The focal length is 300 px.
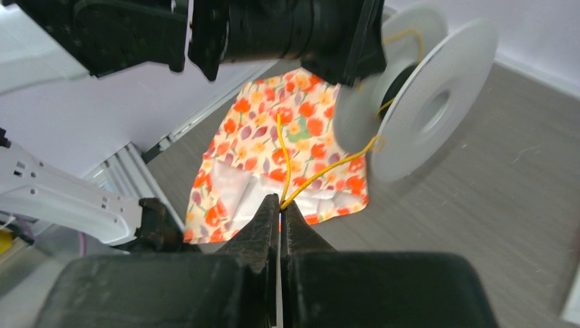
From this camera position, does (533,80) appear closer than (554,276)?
No

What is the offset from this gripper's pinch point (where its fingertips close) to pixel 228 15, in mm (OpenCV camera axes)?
(-31, -108, 24)

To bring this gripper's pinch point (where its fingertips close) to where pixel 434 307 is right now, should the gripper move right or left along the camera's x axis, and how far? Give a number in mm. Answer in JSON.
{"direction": "right", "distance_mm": 19}

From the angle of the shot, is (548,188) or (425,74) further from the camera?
(548,188)

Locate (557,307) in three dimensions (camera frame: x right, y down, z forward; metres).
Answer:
(0.373, 0.192, 0.404)

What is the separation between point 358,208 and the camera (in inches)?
20.83

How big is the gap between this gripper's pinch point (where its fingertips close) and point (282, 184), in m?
0.424

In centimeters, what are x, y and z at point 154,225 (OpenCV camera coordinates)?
(-20.8, 9.1, 46.7)

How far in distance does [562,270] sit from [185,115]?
0.814 meters

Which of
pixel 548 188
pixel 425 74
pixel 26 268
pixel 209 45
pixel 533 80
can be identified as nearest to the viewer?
pixel 209 45

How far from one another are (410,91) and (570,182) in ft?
1.342

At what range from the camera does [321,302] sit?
0.104 feet

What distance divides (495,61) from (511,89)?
8.1 centimetres

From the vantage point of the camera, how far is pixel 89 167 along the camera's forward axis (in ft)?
2.337

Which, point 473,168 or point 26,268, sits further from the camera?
point 26,268

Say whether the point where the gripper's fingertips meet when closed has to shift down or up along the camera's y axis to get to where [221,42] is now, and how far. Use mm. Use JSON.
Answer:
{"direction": "up", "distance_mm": 97}

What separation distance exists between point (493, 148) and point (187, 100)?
68.5 cm

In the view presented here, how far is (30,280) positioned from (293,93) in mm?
681

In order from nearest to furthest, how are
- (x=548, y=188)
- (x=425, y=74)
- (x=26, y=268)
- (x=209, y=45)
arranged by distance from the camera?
(x=209, y=45)
(x=425, y=74)
(x=548, y=188)
(x=26, y=268)

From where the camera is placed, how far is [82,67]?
0.587 ft

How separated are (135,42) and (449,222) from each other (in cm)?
50.5

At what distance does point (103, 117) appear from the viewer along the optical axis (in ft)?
2.146

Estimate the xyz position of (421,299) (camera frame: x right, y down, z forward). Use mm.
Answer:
(15, 14, 32)

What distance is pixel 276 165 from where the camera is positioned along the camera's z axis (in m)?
0.586

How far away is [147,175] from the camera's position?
678 mm

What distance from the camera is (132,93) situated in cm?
66.1

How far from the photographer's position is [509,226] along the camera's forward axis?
463 mm
